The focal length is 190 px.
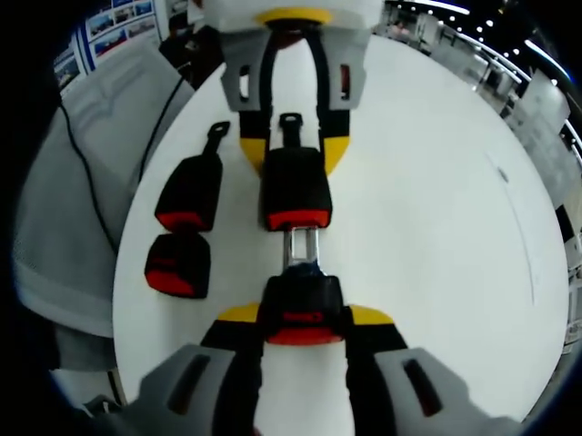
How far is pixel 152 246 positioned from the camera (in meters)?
0.120

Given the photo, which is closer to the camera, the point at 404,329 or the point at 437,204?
the point at 404,329

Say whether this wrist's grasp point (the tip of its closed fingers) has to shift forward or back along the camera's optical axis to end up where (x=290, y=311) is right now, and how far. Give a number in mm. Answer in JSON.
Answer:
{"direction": "back", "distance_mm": 19}

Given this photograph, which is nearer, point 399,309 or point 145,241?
point 399,309

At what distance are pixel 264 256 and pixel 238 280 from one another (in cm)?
2.8

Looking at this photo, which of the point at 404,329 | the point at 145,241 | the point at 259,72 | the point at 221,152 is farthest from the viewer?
the point at 221,152

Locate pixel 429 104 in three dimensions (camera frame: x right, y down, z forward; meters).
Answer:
(0.280, -0.246, 0.275)

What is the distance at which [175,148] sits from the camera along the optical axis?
20.7 cm

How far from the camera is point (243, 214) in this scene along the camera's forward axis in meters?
0.164

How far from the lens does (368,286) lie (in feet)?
0.450

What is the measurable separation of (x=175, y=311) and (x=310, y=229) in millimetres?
136

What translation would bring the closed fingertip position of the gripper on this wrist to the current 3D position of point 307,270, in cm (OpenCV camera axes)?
(0.4, -2.8, 0.5)

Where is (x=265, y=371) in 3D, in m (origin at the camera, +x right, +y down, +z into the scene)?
(-0.023, 0.112, 0.109)

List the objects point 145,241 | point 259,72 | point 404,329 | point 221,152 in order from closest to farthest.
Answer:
1. point 259,72
2. point 404,329
3. point 145,241
4. point 221,152

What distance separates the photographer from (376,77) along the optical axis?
31.1 cm

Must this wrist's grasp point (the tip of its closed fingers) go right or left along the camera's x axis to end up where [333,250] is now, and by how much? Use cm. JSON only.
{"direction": "right", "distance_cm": 2.5}

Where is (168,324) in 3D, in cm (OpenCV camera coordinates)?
(-11.0, 8.9, 12.0)

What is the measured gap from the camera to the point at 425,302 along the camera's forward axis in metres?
0.128

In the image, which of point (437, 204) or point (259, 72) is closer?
point (259, 72)

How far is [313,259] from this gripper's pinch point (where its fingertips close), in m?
0.038

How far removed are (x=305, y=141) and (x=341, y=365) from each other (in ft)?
0.723

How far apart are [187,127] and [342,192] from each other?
23.8 cm

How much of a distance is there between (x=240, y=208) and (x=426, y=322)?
19.5 centimetres

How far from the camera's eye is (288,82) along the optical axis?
0.278 meters

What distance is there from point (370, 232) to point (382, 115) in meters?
0.196

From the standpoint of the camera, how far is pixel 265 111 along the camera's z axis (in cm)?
12.2

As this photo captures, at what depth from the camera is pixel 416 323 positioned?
12.1 cm
